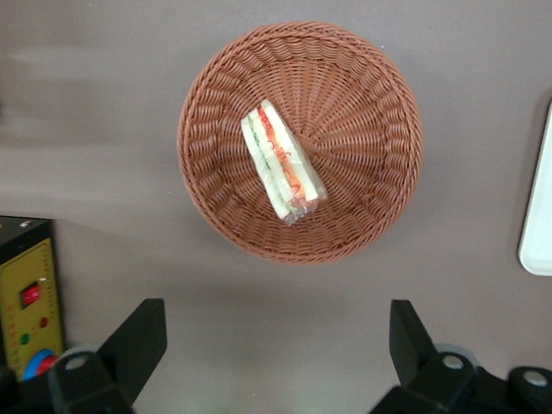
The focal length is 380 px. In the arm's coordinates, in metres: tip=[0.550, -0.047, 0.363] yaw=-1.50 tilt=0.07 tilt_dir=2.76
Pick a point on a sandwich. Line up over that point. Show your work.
Sandwich: pixel (283, 160)
Going straight down, the gripper lands at: (303, 179)
Offset right in the image ≈ -0.023 m
Offset up in the image ≈ 0.018 m
Image right, in the arm's axes = (cos(yaw), sin(yaw)) = (cos(-1.50), sin(-1.50)) = (0.071, -0.997)
Image up, in the arm's axes = (-sin(yaw), cos(yaw)) = (0.997, 0.071)
Move = offset right · image right + offset up · image up = -0.023 · (0.071, -0.997) + 0.018 · (0.997, 0.071) = (0.016, 0.024) m
Target = tip + move = (0.550, -0.047) + (0.016, 0.024) = (0.566, -0.023) m
Length of the move = √(0.016² + 0.024²) = 0.029 m
Lined up before moving (within 0.02 m)? 0.029 ≥ 0.02, so no
